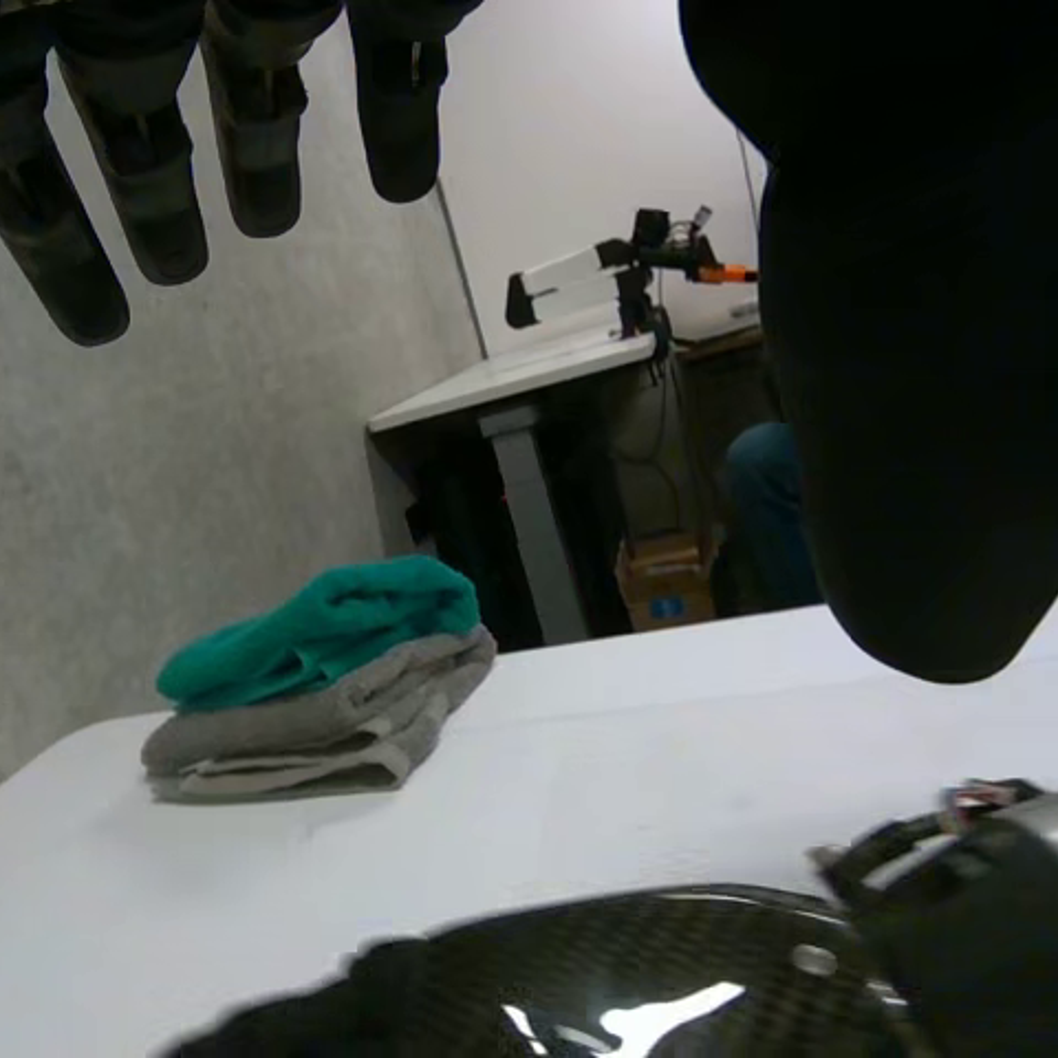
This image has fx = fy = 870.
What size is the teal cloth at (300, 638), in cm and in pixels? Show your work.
Physical span ≈ 25.2 cm
Endpoints: (159, 693), (461, 577)
Apparent span = √((461 - 159)² + (693 - 577)²) = 324 px
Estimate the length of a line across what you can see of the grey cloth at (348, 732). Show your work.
Physical span ≈ 25.0 cm
Endpoints: (158, 793), (471, 693)
Apparent span = √((471 - 158)² + (793 - 693)²) = 329 px
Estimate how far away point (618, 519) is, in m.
2.179
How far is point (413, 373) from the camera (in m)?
2.111
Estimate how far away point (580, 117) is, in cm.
236.6
